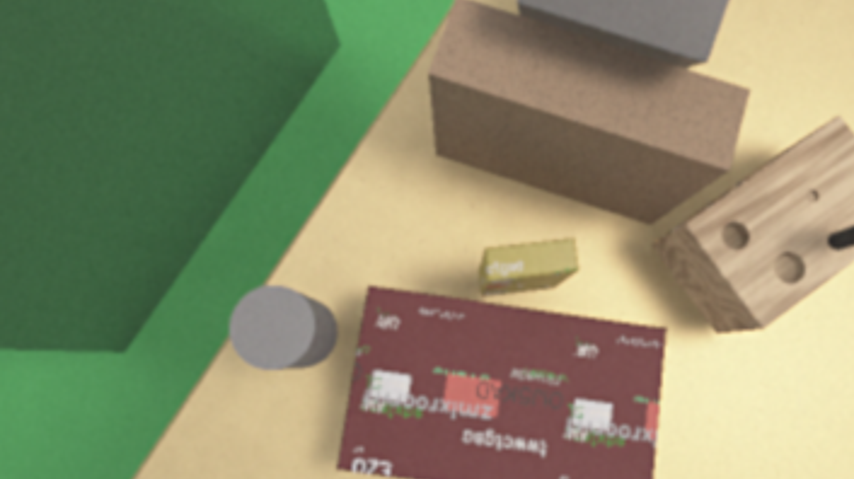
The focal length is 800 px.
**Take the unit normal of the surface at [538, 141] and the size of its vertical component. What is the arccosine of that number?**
~90 deg

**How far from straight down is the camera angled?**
~9 deg

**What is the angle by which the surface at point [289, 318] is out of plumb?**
~90 deg

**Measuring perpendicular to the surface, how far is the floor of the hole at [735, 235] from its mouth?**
~10 millimeters

